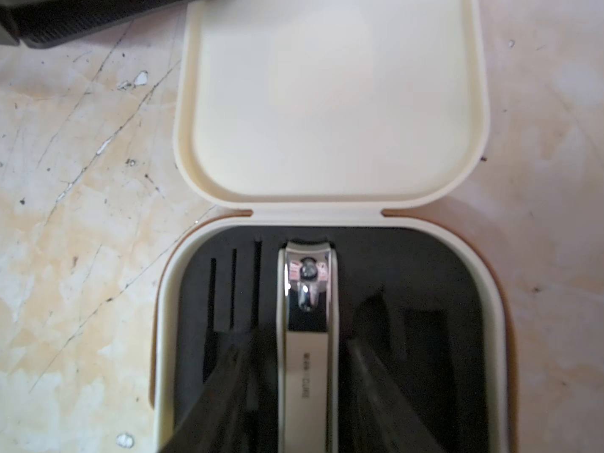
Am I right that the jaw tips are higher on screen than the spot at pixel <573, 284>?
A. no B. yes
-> A.
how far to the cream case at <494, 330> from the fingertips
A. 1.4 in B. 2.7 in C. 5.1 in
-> B.
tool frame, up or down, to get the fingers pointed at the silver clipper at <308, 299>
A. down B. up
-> B.
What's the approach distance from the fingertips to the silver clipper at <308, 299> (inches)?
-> 0.3 in
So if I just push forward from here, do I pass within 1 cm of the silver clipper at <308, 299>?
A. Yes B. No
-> B.
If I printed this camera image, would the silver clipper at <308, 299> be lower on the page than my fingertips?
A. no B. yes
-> A.
